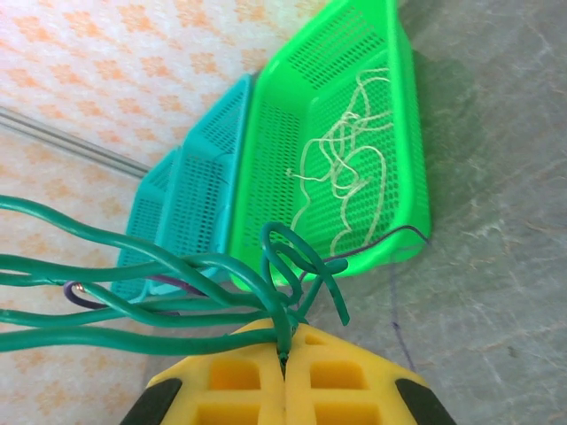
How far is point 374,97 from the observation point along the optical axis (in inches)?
18.47

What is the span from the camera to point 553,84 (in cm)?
30.5

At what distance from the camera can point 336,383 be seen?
0.072 metres

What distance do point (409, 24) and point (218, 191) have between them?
0.464 metres

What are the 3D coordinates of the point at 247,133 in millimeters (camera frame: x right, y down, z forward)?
(-59, -114, 516)

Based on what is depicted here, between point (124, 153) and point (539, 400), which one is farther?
point (124, 153)

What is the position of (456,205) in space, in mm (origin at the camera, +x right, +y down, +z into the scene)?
(166, -4, 337)

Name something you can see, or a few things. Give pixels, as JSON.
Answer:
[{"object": "green cable", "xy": [177, 266]}]

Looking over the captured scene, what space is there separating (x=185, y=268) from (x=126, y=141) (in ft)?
2.833

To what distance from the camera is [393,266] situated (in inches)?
14.51

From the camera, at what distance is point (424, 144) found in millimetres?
389

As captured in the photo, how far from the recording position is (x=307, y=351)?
73 millimetres

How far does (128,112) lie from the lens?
2.458 feet

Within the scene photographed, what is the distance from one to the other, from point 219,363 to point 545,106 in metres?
0.358

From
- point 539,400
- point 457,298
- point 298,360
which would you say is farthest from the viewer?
point 457,298

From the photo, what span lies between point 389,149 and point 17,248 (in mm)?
770

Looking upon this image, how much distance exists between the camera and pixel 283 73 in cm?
55.0

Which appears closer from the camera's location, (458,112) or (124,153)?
(458,112)
